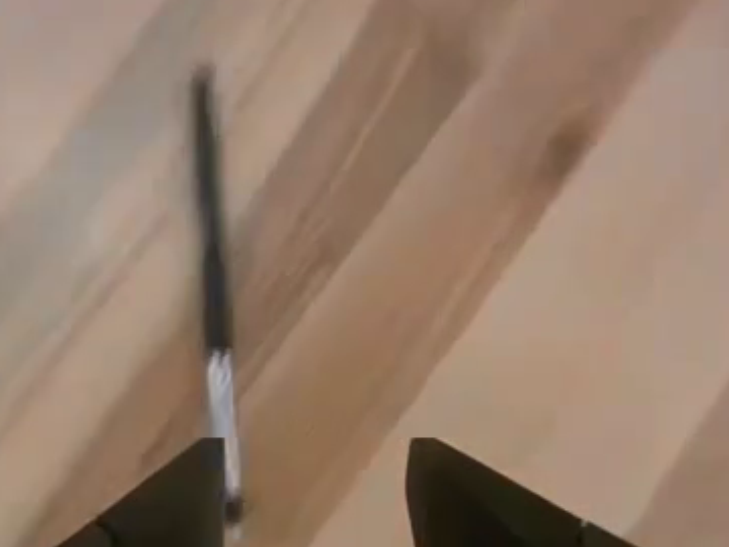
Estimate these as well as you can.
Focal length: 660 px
- gripper move toward the single paintbrush at pixel (215, 288): left by 2.6 centimetres, up by 0.7 centimetres and forward by 9.4 centimetres
